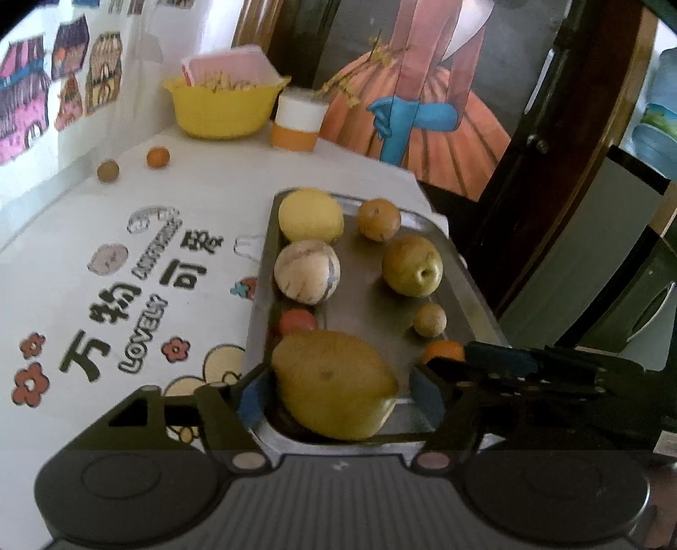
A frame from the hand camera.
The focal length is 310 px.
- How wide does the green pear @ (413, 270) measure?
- 5.1 centimeters
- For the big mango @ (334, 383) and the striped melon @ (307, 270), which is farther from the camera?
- the striped melon
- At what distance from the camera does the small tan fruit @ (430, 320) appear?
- 23.2 centimeters
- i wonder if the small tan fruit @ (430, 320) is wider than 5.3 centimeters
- no
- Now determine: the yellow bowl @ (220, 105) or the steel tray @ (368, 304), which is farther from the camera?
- the yellow bowl
